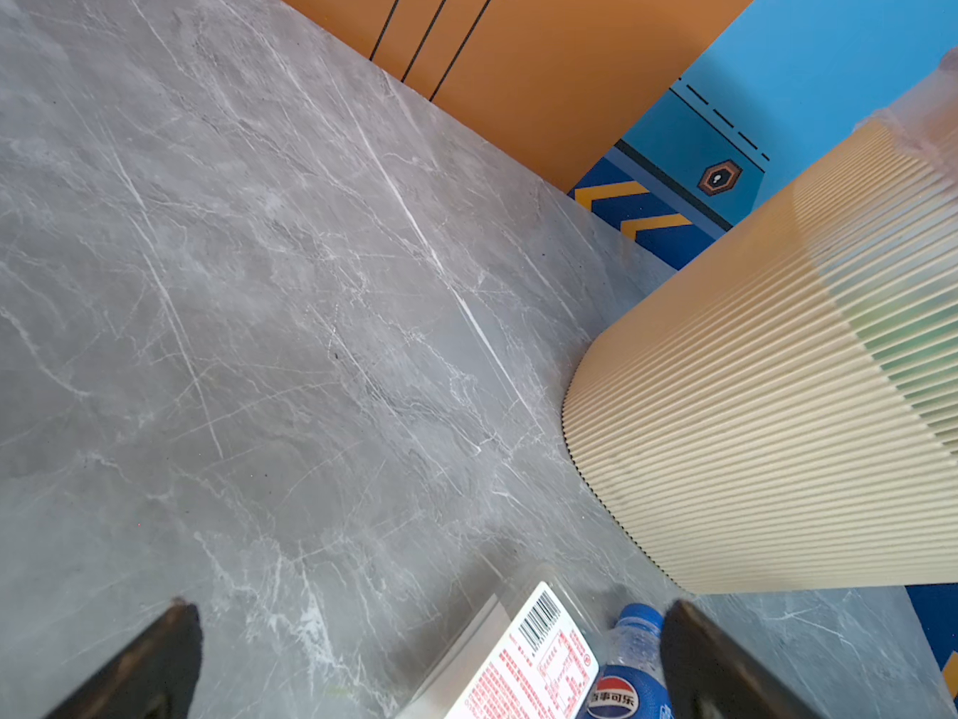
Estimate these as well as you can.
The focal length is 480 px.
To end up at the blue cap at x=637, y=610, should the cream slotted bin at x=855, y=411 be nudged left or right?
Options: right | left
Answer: left
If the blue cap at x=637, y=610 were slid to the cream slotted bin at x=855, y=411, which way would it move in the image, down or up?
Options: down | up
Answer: up
